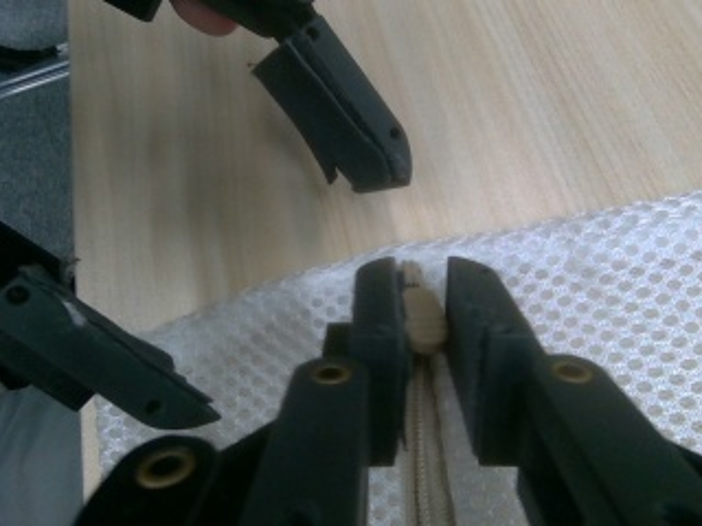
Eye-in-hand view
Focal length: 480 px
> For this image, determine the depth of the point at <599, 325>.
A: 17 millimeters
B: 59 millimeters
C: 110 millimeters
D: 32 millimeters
C
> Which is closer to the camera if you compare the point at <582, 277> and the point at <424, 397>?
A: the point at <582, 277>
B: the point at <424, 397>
B
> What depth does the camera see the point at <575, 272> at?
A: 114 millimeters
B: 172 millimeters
A
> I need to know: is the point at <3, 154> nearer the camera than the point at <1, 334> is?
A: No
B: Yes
A
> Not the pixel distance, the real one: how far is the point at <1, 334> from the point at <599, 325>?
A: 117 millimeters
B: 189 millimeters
A
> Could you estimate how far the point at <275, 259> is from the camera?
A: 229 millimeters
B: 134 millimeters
B
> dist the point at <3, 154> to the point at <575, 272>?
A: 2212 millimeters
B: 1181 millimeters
B
